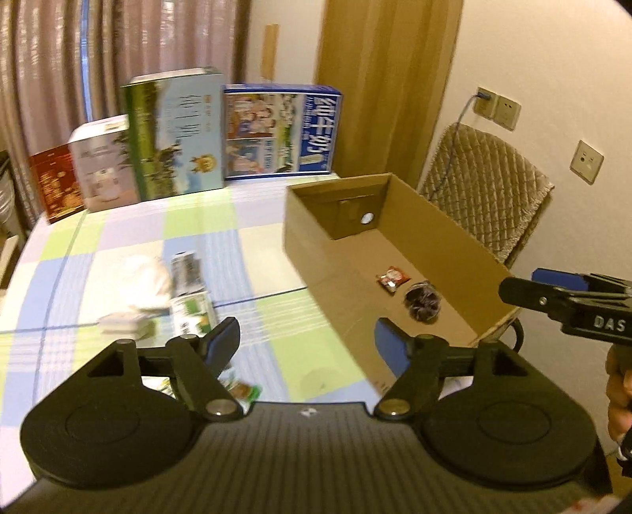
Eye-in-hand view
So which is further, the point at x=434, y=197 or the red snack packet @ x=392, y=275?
the point at x=434, y=197

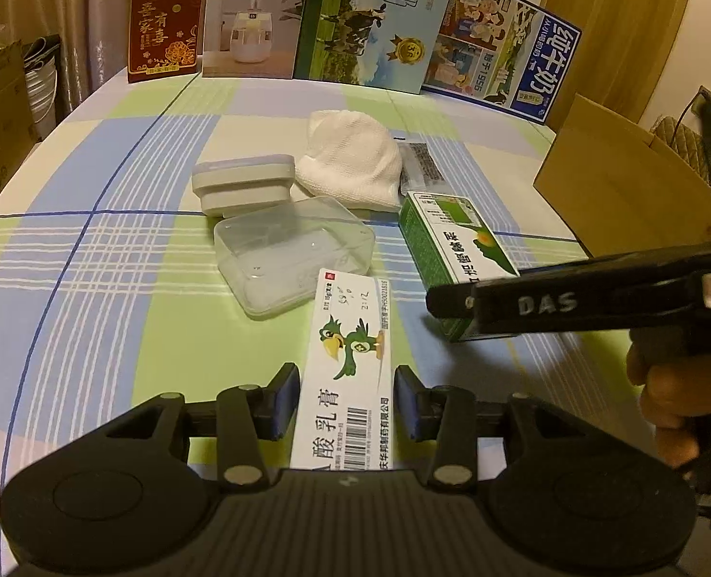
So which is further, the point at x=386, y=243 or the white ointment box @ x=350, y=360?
the point at x=386, y=243

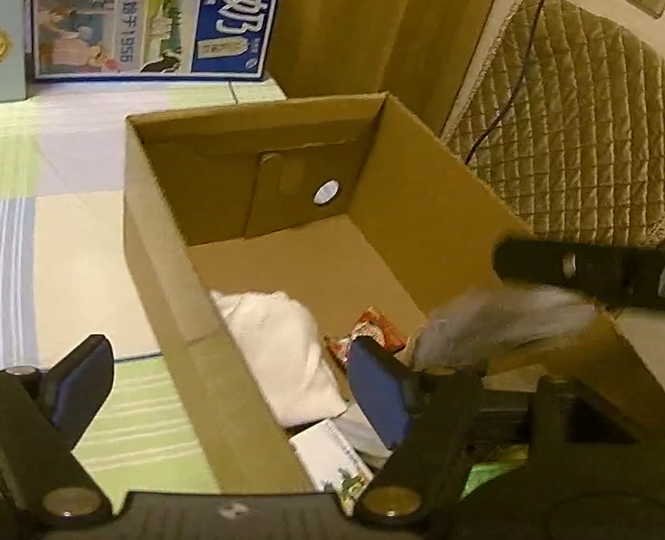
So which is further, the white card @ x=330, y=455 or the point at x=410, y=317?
the point at x=410, y=317

